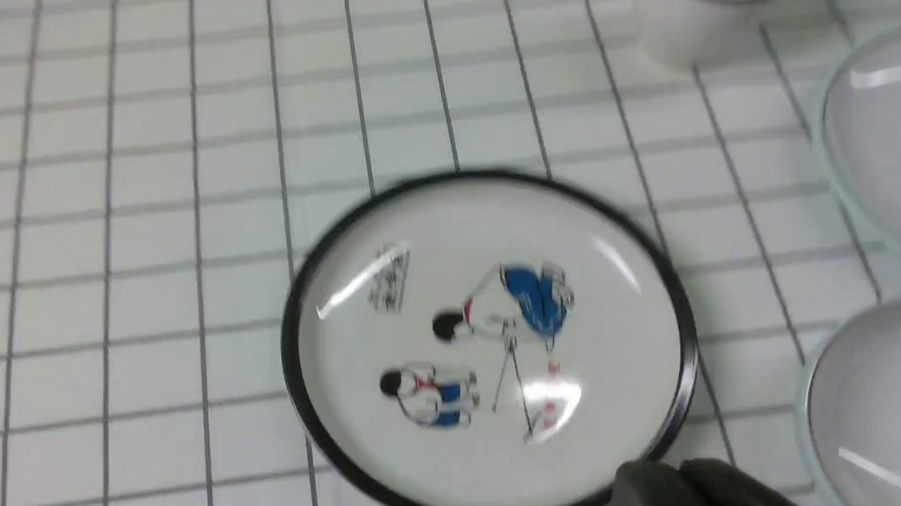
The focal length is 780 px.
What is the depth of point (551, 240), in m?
0.399
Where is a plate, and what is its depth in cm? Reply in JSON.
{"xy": [492, 349], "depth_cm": 38.4}
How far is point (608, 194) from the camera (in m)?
0.429
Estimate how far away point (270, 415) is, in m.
0.378
